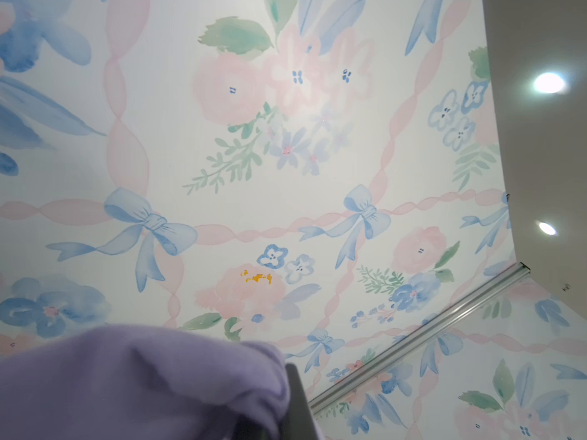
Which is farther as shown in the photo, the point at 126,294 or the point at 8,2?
the point at 126,294

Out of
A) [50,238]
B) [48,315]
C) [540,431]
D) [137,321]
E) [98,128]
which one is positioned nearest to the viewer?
[98,128]

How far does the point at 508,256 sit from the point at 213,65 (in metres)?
0.895

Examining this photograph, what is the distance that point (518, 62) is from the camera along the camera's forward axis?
45.4 cm

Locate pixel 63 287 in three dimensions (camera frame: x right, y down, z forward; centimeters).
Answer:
(-36.9, 10.0, 42.0)

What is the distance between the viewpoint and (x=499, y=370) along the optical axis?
2.522ft

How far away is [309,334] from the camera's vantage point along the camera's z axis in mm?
735

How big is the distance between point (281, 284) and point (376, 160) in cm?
30.2

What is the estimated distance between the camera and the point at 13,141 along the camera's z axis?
30.2 centimetres

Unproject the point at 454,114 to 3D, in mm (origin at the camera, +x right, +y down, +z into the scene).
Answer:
(284, -175, 521)

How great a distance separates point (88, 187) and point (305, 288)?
17.66 inches

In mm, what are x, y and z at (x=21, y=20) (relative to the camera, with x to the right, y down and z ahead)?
(-269, -185, 256)

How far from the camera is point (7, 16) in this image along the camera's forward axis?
0.824ft

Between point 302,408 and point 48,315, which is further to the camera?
point 48,315

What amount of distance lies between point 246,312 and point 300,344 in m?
0.225

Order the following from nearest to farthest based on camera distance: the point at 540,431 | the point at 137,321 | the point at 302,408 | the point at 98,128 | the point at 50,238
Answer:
the point at 302,408 → the point at 98,128 → the point at 50,238 → the point at 137,321 → the point at 540,431

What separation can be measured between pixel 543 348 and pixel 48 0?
111.4cm

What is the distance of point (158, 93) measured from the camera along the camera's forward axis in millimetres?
333

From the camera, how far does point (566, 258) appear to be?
673 mm

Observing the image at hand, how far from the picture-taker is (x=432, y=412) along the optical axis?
79.1 centimetres

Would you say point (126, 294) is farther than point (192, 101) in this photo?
Yes

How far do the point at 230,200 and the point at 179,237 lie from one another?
0.103 meters

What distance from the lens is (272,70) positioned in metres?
0.369
